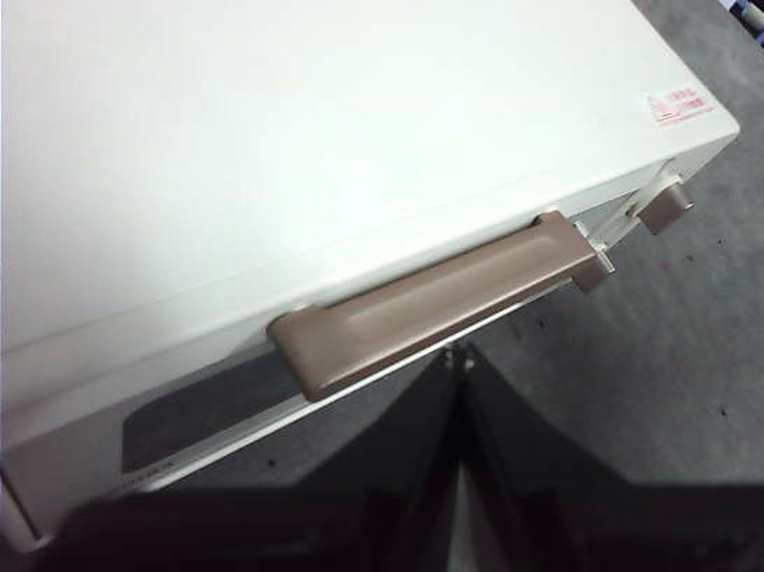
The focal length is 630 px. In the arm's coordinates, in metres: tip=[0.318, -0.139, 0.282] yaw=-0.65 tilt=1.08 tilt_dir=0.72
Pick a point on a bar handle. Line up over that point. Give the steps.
Bar handle: at (436, 306)
Where the gripper would land: (378, 489)
Gap right in the image ≈ 0.018 m
Gap up in the image ≈ 0.066 m
Image right, in the arm's axes = (cos(yaw), sin(yaw)) = (cos(-0.65), sin(-0.65)) = (0.796, -0.605)
Image up, in the arm's axes = (-sin(yaw), cos(yaw)) = (0.605, 0.796)
Move = gap right * image right + gap up * image up = 0.018 * (0.796, -0.605) + 0.066 * (0.605, 0.796) = (0.054, 0.042) m
Goal = tip + move = (0.318, -0.139) + (0.054, 0.042) = (0.372, -0.097) m
Distance to move = sqrt(0.054^2 + 0.042^2) = 0.068 m
Lined up to begin with (within 0.02 m)? 0.068 >= 0.02, so no
